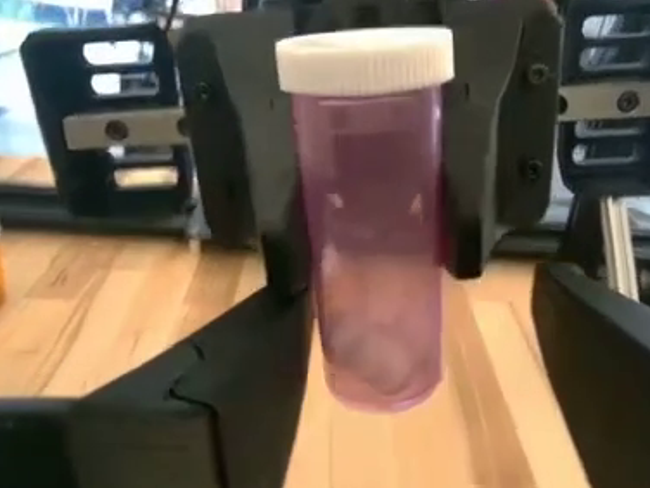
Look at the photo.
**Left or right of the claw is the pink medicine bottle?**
left

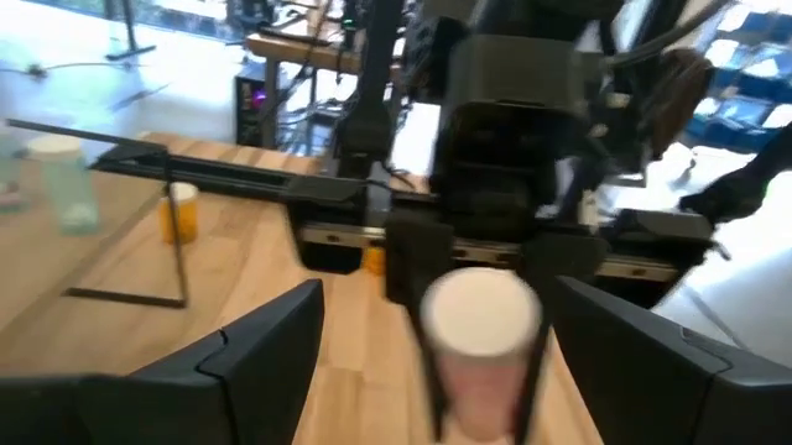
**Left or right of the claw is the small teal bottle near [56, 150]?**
left

